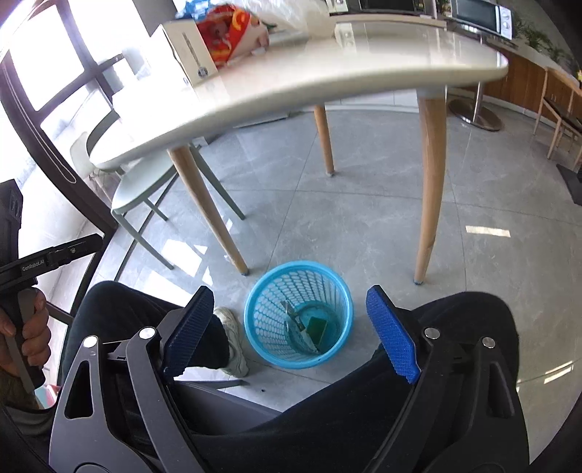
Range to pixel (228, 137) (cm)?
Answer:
168.1 cm
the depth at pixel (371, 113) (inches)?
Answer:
54.5 in
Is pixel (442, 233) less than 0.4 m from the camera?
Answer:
No
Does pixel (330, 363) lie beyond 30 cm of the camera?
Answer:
Yes
